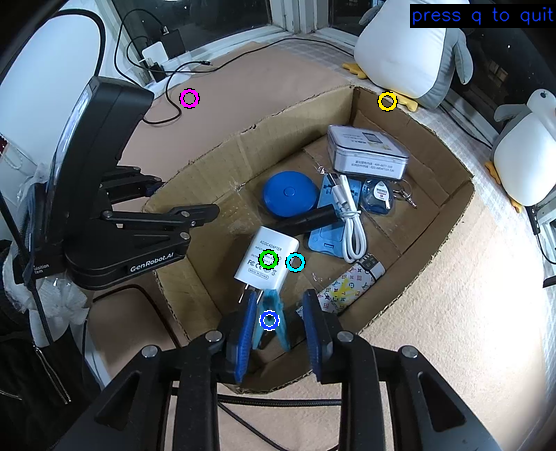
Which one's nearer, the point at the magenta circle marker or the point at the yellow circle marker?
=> The point at the yellow circle marker.
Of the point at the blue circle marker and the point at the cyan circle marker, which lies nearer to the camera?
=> The point at the blue circle marker.
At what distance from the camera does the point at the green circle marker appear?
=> 6.3 in.
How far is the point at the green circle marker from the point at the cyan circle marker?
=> 1.3 in.
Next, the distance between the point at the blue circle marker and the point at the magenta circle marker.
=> 14.7 in.
